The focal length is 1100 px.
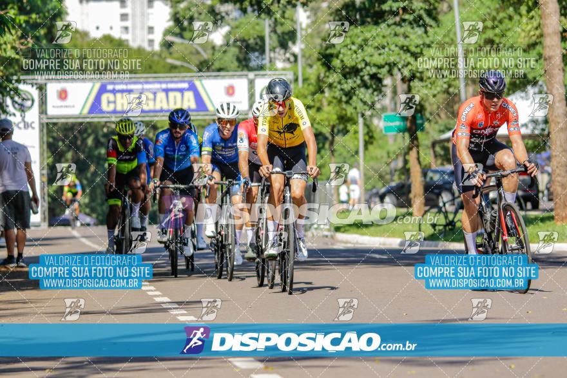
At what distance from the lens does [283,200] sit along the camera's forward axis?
11.5 metres

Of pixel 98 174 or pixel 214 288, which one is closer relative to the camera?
pixel 214 288

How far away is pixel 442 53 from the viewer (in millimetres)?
28797

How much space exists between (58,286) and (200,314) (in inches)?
163

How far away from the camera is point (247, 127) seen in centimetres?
1353

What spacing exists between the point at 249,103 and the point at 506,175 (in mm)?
32085

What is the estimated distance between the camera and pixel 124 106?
1622 inches

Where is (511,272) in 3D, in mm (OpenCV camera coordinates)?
(2273, 834, 10914)

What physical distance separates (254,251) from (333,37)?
1383cm

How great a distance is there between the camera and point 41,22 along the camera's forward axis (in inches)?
1436

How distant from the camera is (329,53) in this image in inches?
1115

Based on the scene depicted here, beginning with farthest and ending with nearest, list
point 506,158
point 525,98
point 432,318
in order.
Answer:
point 525,98
point 506,158
point 432,318

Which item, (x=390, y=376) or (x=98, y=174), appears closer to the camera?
(x=390, y=376)

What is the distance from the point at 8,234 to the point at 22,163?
1091 mm

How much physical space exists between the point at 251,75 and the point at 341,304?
30.4m

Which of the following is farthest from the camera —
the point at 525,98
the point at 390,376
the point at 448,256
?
the point at 525,98

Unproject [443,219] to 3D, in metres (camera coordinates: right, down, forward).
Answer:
(3.57, 0.69, 24.47)

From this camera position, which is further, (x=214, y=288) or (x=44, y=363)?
(x=214, y=288)

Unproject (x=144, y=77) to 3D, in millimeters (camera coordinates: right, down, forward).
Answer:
(-5124, -4094, 40281)

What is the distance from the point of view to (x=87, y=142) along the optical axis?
220 feet

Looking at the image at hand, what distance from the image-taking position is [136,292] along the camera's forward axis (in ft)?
40.6

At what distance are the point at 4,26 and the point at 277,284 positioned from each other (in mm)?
6450

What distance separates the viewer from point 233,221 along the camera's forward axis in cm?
1344
